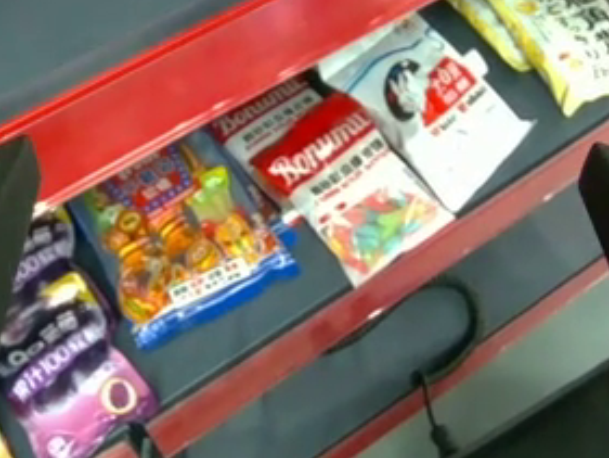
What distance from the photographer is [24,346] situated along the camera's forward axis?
62.7cm

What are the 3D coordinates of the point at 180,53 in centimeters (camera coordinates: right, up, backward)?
(-4.9, 7.0, -27.5)

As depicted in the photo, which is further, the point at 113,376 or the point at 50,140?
the point at 113,376

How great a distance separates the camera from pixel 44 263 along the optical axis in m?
0.655

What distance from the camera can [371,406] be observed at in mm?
1123

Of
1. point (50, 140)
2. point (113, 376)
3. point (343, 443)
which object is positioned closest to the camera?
point (50, 140)

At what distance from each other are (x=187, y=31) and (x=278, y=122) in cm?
44.7

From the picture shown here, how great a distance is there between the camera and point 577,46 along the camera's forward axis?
2.658ft

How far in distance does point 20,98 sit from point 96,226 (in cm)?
41.3

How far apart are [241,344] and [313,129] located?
224 millimetres

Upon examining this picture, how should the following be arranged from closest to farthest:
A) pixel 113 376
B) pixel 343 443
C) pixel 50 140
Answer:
pixel 50 140
pixel 113 376
pixel 343 443

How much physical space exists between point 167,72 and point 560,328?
1082mm

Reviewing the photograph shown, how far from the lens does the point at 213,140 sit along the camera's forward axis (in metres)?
0.719

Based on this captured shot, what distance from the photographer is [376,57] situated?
75.8cm

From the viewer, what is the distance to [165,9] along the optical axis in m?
0.287

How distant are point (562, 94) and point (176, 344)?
0.489 meters

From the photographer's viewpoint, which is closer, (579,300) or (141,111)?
(141,111)

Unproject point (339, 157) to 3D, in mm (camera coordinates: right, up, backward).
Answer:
(33, 72, -703)

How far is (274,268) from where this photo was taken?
662 millimetres

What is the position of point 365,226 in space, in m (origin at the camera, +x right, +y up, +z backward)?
(0.058, 0.003, -0.697)

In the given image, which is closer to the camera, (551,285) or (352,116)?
(352,116)

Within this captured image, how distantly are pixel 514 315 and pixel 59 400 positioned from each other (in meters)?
0.794

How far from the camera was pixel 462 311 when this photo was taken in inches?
46.42
